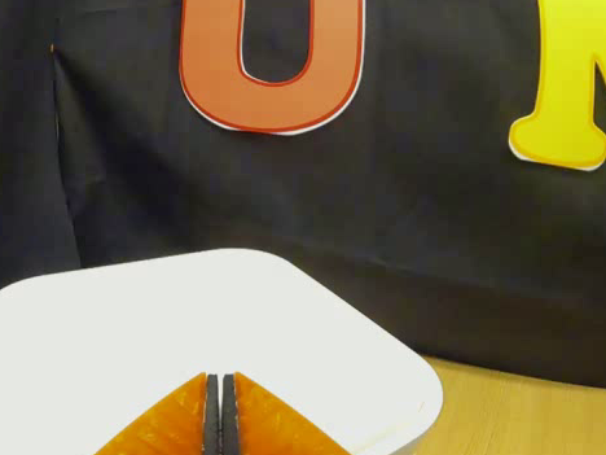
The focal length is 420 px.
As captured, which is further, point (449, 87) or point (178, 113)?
point (178, 113)

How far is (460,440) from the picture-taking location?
0.42 meters

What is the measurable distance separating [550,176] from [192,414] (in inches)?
16.74

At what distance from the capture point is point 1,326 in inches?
7.30

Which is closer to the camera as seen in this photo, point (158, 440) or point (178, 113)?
point (158, 440)

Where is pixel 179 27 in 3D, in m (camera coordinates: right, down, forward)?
(-0.170, -0.334, 0.523)

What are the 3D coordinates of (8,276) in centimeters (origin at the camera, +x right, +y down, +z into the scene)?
(-56.7, 11.6, 65.4)

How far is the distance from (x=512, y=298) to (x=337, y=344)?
1.066ft

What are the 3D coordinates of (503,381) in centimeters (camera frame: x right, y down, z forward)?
(29.9, 24.9, 51.5)

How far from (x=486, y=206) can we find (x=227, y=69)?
378mm

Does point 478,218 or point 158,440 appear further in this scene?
point 478,218

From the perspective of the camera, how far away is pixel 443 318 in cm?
50.9

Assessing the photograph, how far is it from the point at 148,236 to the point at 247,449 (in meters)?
0.64

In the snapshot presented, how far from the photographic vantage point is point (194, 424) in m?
0.11

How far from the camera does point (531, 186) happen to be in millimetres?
400

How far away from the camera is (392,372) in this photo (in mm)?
193

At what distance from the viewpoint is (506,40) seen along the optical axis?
1.186 ft

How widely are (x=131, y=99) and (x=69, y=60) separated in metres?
0.18

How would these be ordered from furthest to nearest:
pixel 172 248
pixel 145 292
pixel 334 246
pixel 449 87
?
1. pixel 172 248
2. pixel 334 246
3. pixel 449 87
4. pixel 145 292

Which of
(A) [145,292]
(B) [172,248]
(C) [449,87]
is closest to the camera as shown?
(A) [145,292]

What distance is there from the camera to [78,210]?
709mm

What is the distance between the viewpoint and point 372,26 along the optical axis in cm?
42.0

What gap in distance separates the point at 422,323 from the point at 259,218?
10.83 inches
